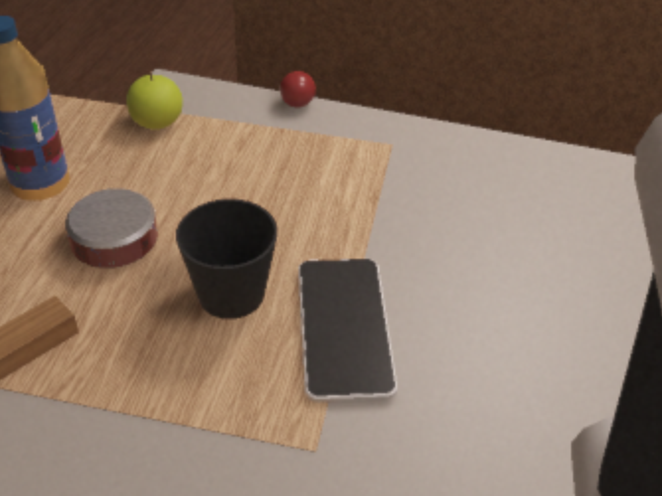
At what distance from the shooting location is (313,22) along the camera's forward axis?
4.239 feet

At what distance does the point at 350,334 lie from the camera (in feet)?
2.43

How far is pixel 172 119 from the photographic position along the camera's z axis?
941mm

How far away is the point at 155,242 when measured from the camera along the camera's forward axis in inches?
32.23

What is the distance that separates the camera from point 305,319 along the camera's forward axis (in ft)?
2.47

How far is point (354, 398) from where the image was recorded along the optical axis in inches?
27.46

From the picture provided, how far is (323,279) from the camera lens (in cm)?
78.8

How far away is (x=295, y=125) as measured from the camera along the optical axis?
38.36 inches
